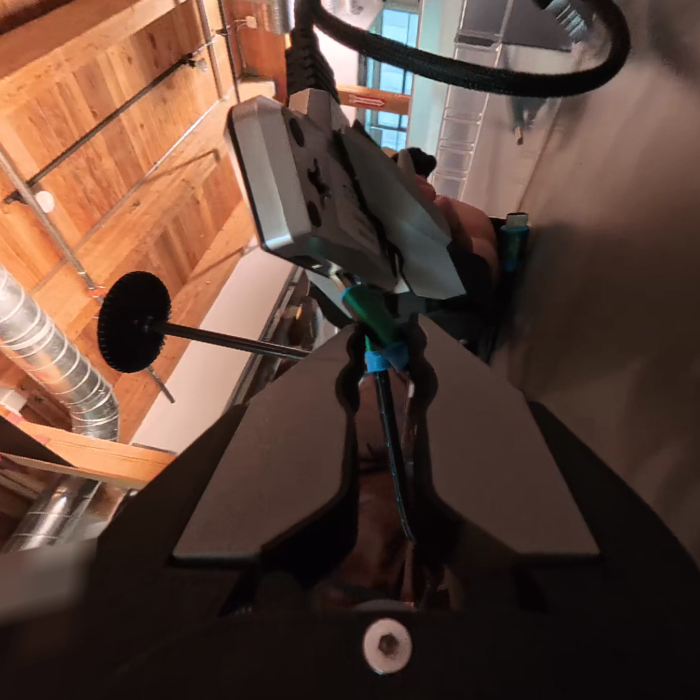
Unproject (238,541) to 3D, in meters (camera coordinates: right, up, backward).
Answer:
(-0.017, -0.030, -0.067)

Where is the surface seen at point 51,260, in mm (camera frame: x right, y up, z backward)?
(-2099, 634, -3220)

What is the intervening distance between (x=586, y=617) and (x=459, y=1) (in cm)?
31.2

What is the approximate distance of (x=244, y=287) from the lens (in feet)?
16.503

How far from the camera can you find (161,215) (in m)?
3.693

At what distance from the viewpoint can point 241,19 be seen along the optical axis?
183.03 inches

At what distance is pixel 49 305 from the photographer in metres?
2.974

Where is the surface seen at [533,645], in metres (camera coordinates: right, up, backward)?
(0.022, -0.035, -0.047)

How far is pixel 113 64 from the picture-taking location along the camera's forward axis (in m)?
3.375

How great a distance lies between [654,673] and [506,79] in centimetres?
15.4

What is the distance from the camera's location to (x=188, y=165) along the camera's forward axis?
4.112m

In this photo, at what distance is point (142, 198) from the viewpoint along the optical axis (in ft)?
12.453

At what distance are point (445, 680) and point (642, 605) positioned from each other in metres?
0.031

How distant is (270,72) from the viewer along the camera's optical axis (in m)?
5.142

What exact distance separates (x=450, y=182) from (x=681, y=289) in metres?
0.275

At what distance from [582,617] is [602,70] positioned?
169 millimetres

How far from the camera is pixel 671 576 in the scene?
5.6 cm
